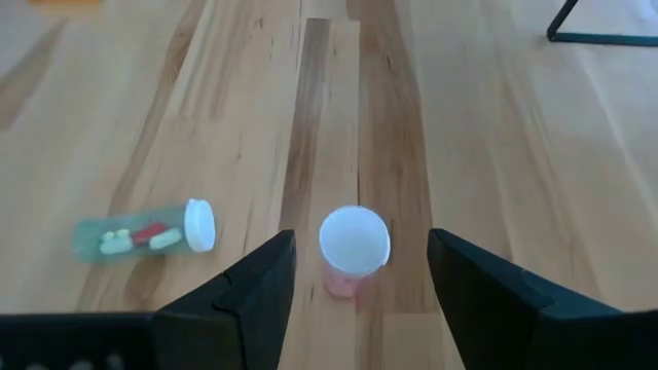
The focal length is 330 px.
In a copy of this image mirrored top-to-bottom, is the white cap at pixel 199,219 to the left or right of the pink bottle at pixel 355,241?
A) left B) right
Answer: A) left
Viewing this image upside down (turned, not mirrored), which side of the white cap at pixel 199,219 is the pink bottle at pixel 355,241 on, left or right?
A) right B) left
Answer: B) left
